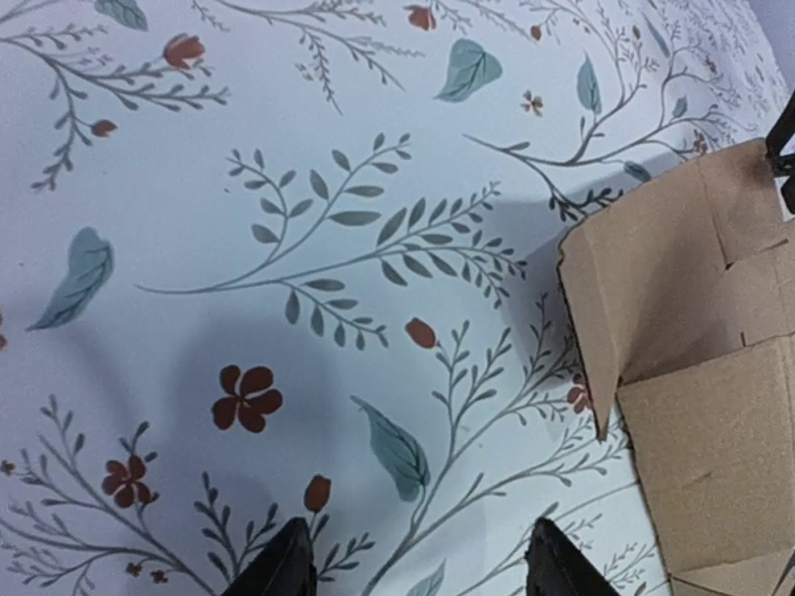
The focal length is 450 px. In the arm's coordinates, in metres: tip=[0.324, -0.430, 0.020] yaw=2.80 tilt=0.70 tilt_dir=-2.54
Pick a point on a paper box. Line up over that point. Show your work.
Paper box: at (705, 300)
Going straight down, the gripper lands at: (387, 517)
Offset right in the image ~ 0.153 m
Offset up in the image ~ 0.067 m
Image right, in the arm's axes = (cos(yaw), sin(yaw)) = (cos(2.80), sin(2.80)) = (-0.942, 0.335)
Image up, in the arm's axes = (-sin(yaw), cos(yaw)) = (-0.335, -0.942)
Move = offset right * image right + offset up * image up = 0.153 * (-0.942, 0.335) + 0.067 * (-0.335, -0.942) = (-0.167, -0.012) m
Goal = tip + move = (0.324, -0.430) + (-0.167, -0.012) = (0.157, -0.442) m
Length of the move = sqrt((-0.167)**2 + (-0.012)**2) = 0.167 m
Already lined up (within 0.02 m)? 0.167 >= 0.02, so no
